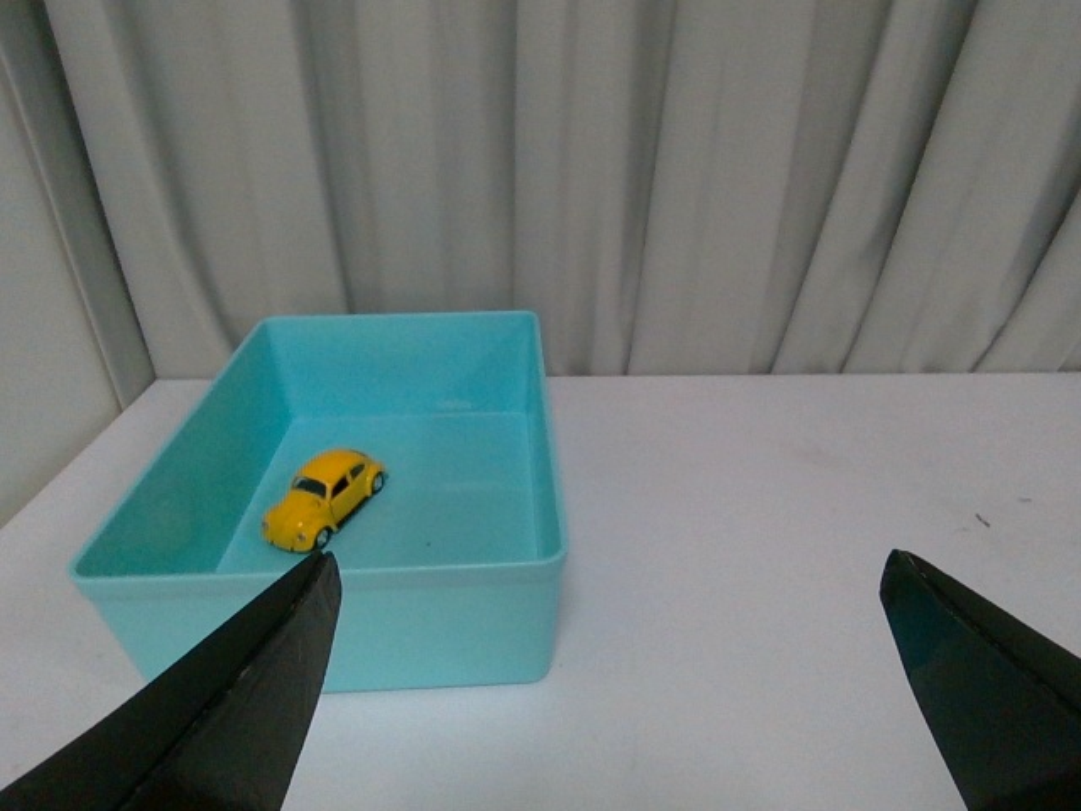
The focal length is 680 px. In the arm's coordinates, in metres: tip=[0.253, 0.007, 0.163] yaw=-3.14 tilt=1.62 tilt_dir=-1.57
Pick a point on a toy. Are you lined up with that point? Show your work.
Toy: pixel (323, 497)
Where the gripper would land if lowered vertically: below the picture
Gap right in the picture ~ -0.153 m
Gap up in the picture ~ 0.299 m
Picture right, in the arm's axes = (cos(yaw), sin(yaw)) = (cos(-3.14), sin(-3.14)) = (-1.000, -0.002)
Picture up, in the arm's axes = (-sin(yaw), cos(yaw)) = (0.002, -1.000)
Move = gap right * picture right + gap up * picture up = -0.153 * (-1.000, -0.002) + 0.299 * (0.002, -1.000) = (0.154, -0.299) m
Target = tip + move = (0.253, 0.007) + (0.154, -0.299) = (0.407, -0.292) m
Length of the move = sqrt(0.154**2 + (-0.299)**2) = 0.336 m
Lined up (within 0.02 m)? 0.336 >= 0.02, so no
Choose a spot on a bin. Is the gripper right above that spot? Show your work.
Bin: pixel (551, 490)
Where the gripper would land if lowered vertically: below the picture
Gap right in the picture ~ 0.000 m
Gap up in the picture ~ 0.233 m
Picture right, in the arm's axes = (cos(yaw), sin(yaw)) = (cos(-3.14), sin(-3.14)) = (-1.000, -0.002)
Picture up, in the arm's axes = (-sin(yaw), cos(yaw)) = (0.002, -1.000)
Move = gap right * picture right + gap up * picture up = 0.000 * (-1.000, -0.002) + 0.233 * (0.002, -1.000) = (0.000, -0.233) m
Target = tip + move = (0.253, 0.007) + (0.000, -0.233) = (0.253, -0.226) m
Length of the move = sqrt(0.000**2 + (-0.233)**2) = 0.233 m
Lined up (within 0.02 m)? 0.233 >= 0.02, so no
